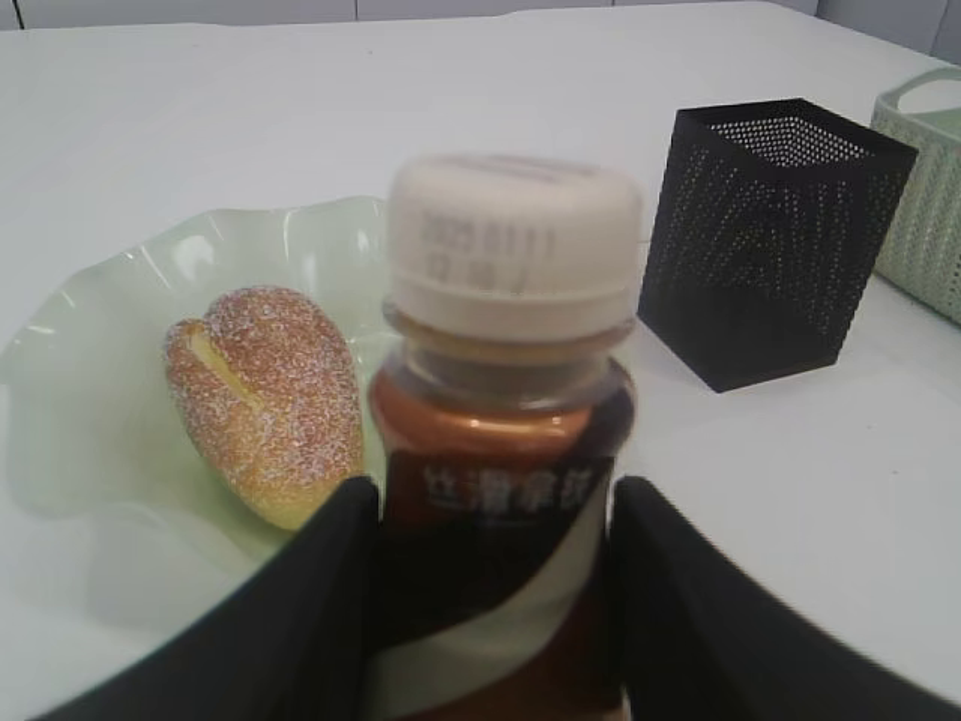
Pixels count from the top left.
### How far should the end effector advance along its axis to be level with the pen holder at (783, 191)?
185 mm

### Compute the distance between the fingertips and the bottle at (502, 401).
36 mm

### Which one is closer to the fingertips here, the bread at (262, 382) or the plate at (131, 532)?
the bread

### Where is the pen holder at (783, 191) left-right relative to the gripper fingers, and how far?
right 111 mm

### From the gripper's perspective, how far above or below its aim is the pen holder at (783, 191)?
up 22 mm

